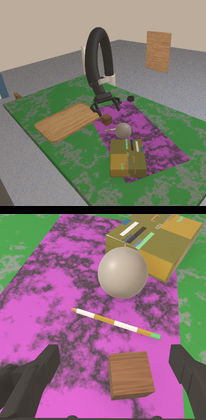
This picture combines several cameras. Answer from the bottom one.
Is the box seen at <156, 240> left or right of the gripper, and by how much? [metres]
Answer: Right: 0.070m
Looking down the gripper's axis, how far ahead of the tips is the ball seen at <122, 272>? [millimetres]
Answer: ~80mm
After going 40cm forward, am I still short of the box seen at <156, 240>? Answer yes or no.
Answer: No
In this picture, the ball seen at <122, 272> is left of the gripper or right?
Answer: Right
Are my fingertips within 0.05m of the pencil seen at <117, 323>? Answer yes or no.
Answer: No
